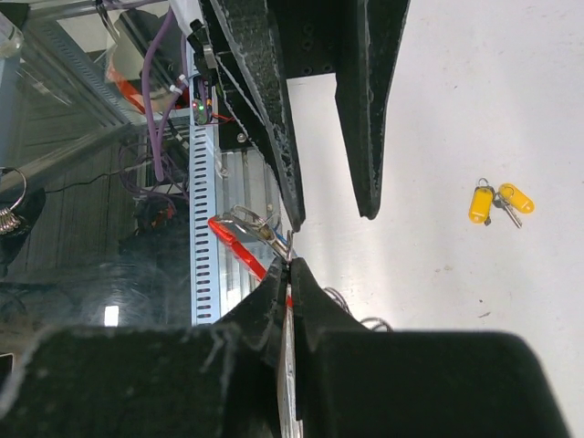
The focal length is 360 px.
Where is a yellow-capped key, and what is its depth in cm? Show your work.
Pixel: (509, 192)
Edges: (501, 186), (531, 211)
Size in the image = √((531 − 501)² + (211 − 186)²) = 39 px
Physical size ≈ 4.8 cm
Distance from the camera = focal length × physical size ÷ size in the image = 360 × 4.8 ÷ 39 = 44.3 cm
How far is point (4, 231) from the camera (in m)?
0.52
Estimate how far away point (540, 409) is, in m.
0.03
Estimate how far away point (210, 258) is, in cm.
47.7
